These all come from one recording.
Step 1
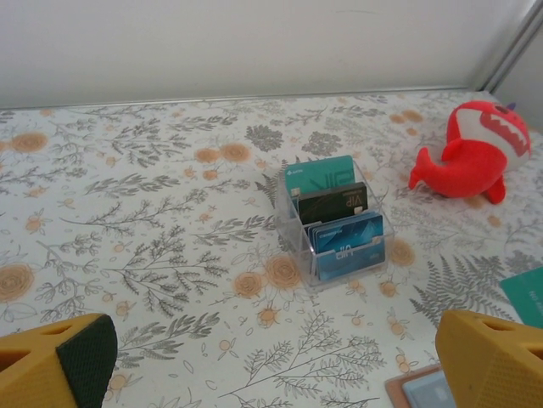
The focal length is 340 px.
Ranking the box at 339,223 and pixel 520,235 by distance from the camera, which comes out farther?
pixel 520,235
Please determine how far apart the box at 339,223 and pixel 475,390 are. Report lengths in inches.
10.9
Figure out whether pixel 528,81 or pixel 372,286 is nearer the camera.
pixel 372,286
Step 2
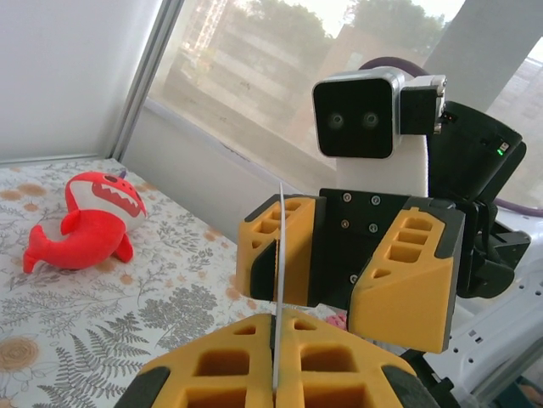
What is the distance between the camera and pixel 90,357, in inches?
14.8
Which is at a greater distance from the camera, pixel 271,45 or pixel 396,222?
pixel 271,45
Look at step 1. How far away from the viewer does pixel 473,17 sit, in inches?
26.0
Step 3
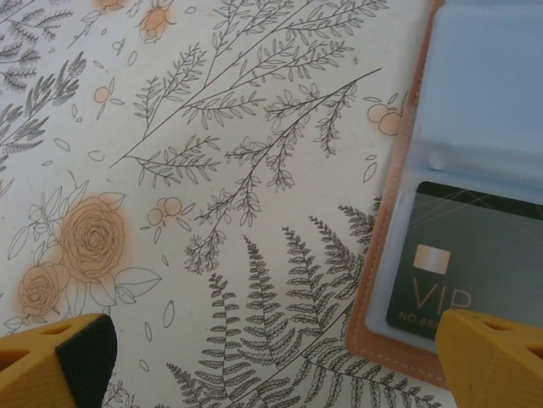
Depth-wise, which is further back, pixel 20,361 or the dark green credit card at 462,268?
dark green credit card at 462,268
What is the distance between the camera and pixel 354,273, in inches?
5.3
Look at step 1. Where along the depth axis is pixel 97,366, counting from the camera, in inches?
3.4
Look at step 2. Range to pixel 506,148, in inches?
8.6
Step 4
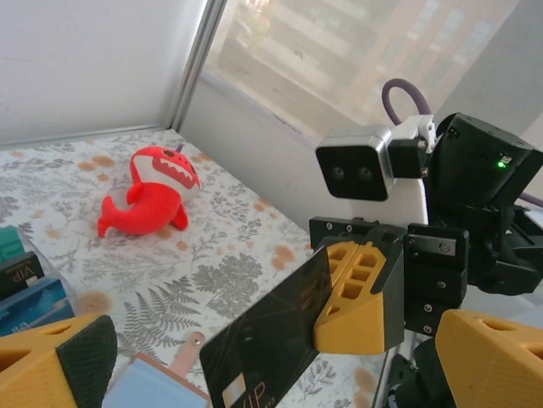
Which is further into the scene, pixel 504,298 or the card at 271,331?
pixel 504,298
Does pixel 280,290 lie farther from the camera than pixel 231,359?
Yes
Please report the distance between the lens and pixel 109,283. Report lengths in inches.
17.6
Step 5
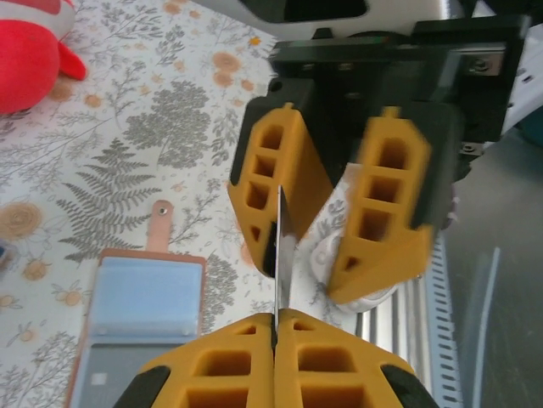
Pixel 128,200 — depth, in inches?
14.6
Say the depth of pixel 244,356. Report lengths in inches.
2.8
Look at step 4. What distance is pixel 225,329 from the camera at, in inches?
4.6
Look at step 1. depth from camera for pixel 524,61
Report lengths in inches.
28.3
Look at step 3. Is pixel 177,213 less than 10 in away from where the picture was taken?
Yes
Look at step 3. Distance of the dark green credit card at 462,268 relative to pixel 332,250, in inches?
1.9
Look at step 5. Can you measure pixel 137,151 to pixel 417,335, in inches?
15.8
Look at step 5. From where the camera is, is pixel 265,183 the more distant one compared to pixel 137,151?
No
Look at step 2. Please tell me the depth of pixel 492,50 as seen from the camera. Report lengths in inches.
23.9
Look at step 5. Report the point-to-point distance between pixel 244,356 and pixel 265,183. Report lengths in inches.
2.7
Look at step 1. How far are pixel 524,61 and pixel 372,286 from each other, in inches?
27.3
